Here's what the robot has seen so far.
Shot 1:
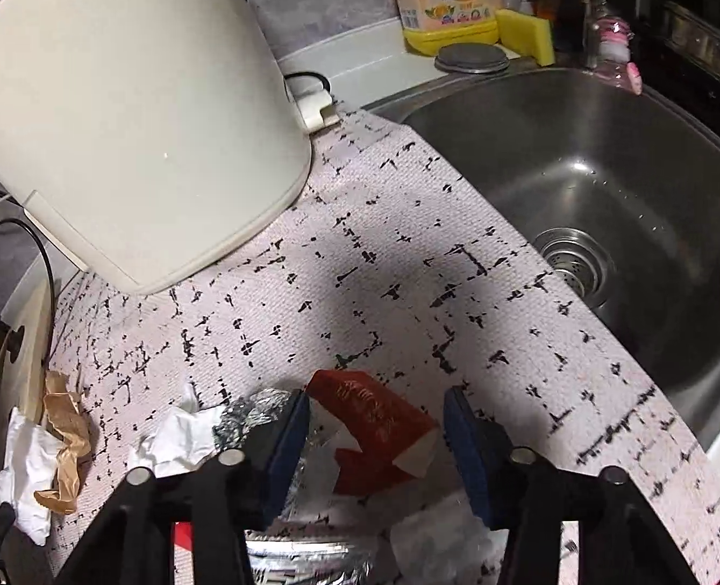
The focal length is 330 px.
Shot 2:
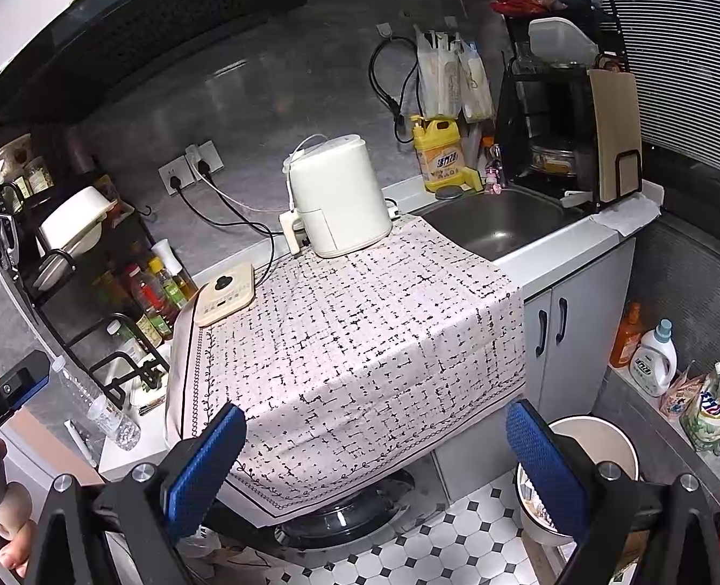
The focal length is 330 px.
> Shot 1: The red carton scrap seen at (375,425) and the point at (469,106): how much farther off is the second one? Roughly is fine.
Close to 17 cm.
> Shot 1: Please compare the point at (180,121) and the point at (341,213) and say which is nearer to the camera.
The point at (180,121).
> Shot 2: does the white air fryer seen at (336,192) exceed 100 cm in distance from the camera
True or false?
false
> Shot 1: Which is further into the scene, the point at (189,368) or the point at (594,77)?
The point at (594,77) is further.
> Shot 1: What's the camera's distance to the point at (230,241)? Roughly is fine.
20 cm.
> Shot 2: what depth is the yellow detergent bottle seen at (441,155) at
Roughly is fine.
The camera is 88 cm from the yellow detergent bottle seen at (441,155).
